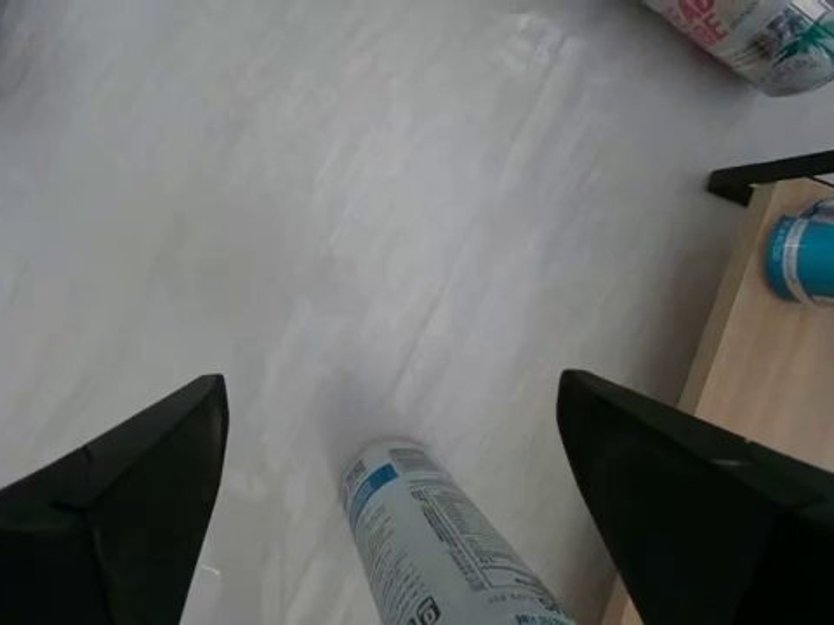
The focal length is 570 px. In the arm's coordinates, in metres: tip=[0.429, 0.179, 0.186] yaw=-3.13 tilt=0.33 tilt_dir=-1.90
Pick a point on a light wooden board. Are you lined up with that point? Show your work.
Light wooden board: at (794, 367)
Going straight down, the gripper lands at: (315, 329)
Error right in the picture ≈ 0.242 m
Error up in the picture ≈ -0.018 m
Picture right, in the arm's axes = (cos(yaw), sin(yaw)) = (cos(-3.13), sin(-3.13)) = (-1.000, -0.012)
Picture up, in the arm's axes = (-sin(yaw), cos(yaw)) = (0.012, -1.000)
Move = error right · picture right + error up · picture up = 0.242 · (-1.000, -0.012) + (-0.018) · (0.012, -1.000) = (-0.242, 0.015) m
Target = tip + move = (0.429, 0.179) + (-0.242, 0.015) = (0.187, 0.194) m
Distance to move = √((-0.242)² + 0.015²) = 0.242 m
Lined up (within 0.02 m)? 0.242 ≥ 0.02, so no
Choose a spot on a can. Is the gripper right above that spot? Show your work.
Can: at (450, 575)
Going straight down, the gripper lands at: (315, 329)
Error right in the picture ≈ 0.037 m
Error up in the picture ≈ -0.073 m
Picture right, in the arm's axes = (cos(yaw), sin(yaw)) = (cos(-3.13), sin(-3.13)) = (-1.000, -0.012)
Picture up, in the arm's axes = (-sin(yaw), cos(yaw)) = (0.012, -1.000)
Move = error right · picture right + error up · picture up = 0.037 · (-1.000, -0.012) + (-0.073) · (0.012, -1.000) = (-0.038, 0.073) m
Target = tip + move = (0.429, 0.179) + (-0.038, 0.073) = (0.391, 0.252) m
Distance to move = √((-0.038)² + 0.073²) = 0.082 m
Lined up (within 0.02 m)? 0.082 ≥ 0.02, so no
